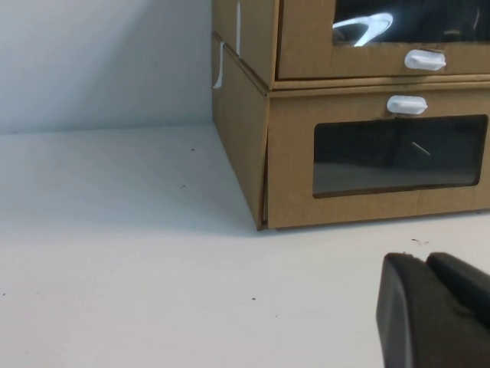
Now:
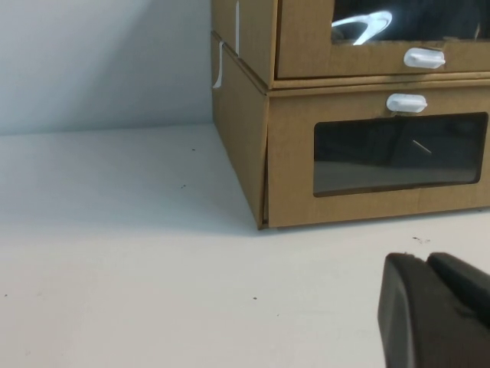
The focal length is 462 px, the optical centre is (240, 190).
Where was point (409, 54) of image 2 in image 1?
[410, 55]
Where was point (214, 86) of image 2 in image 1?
[215, 86]
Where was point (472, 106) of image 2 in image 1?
[471, 109]
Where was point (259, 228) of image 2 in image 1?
[259, 228]
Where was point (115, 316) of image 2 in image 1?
[114, 315]
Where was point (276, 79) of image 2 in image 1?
[276, 80]
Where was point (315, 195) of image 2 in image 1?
[314, 196]
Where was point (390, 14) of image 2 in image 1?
[391, 16]
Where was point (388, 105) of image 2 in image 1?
[388, 107]
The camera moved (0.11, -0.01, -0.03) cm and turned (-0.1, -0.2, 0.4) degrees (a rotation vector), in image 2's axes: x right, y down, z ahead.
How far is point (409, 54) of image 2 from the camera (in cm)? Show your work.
Same point in image 1: (410, 55)
Lens distortion: small
Without the rotation = (410, 55) rotated by (0.1, 0.2, -0.4) degrees = (411, 53)
Disparity in x = 411 − 409 = 2 px, too small to triangulate
Estimated depth ≈ 39.7 cm
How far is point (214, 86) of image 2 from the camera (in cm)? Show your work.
Same point in image 1: (215, 86)
Lens distortion: small
Without the rotation = (215, 86) rotated by (0.1, 0.2, -0.4) degrees = (216, 85)
Disparity in x = 216 − 214 = 2 px, too small to triangulate
Estimated depth ≈ 65.1 cm
